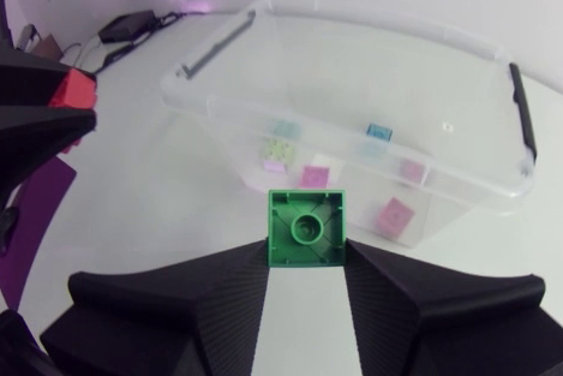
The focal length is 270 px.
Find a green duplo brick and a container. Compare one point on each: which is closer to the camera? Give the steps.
Green duplo brick: pixel (306, 212), depth ~ 11.4 cm
Container: pixel (360, 91), depth ~ 31.5 cm
Comparison: 11.4 < 31.5
Closer: green duplo brick
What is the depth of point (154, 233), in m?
0.308
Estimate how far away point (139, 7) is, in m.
0.707
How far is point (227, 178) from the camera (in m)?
0.346
